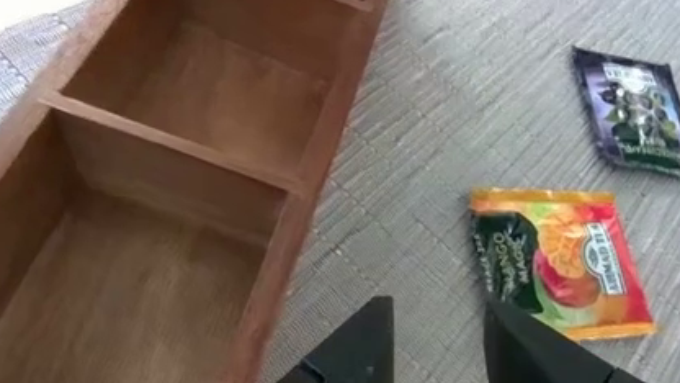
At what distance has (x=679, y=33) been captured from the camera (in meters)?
0.305

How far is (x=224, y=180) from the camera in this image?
15.1 centimetres

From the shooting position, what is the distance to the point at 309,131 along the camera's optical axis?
209 mm

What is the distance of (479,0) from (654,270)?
159 millimetres

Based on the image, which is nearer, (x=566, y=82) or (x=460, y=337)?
(x=460, y=337)

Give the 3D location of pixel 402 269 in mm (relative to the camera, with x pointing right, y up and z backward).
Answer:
(23, -28, -192)

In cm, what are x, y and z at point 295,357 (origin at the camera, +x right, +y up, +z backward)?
(-1.4, -5.3, -16.9)

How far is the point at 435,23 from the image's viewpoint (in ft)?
0.849

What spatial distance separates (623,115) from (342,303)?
0.174 m

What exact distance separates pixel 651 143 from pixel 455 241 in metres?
0.126

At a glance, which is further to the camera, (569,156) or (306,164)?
(569,156)

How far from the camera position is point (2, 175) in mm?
135

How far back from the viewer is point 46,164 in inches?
5.97

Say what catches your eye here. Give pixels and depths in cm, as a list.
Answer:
- yellow-red sachet [561, 264]: 20.2 cm

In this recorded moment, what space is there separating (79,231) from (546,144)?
18.9cm

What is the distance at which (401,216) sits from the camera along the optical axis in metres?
0.203

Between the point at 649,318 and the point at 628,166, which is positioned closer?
the point at 649,318

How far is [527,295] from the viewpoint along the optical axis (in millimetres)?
192
